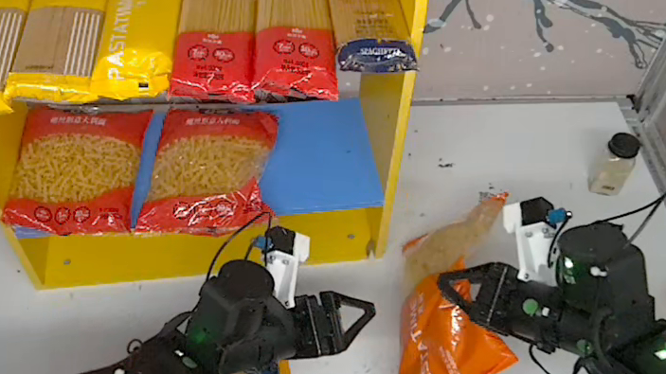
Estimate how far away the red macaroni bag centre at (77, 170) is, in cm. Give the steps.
Edge pixels: (14, 160), (140, 179)
Physical size ~ 17.0 cm
Apparent size = sqrt((140 - 14)**2 + (179 - 160)**2) = 127 px
Focal length ~ 690 px
Depth = focal length * physical size / apparent size = 690 * 17.0 / 127 = 92.4 cm
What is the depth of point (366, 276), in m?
1.006
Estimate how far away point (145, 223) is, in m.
0.872
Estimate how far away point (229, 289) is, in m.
0.658
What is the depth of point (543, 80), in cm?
124.5
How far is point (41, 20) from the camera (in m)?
0.731
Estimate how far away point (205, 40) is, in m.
0.690
